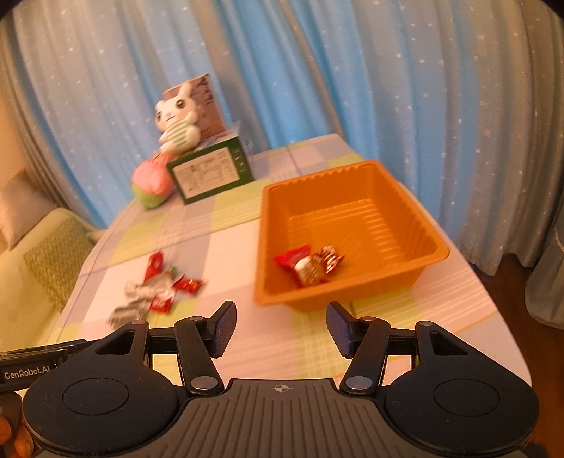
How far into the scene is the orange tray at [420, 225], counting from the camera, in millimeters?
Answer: 288 mm.
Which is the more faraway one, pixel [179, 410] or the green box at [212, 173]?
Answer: The green box at [212, 173].
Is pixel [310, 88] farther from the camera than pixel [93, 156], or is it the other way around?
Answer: Pixel [93, 156].
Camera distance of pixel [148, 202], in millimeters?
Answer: 721 mm.
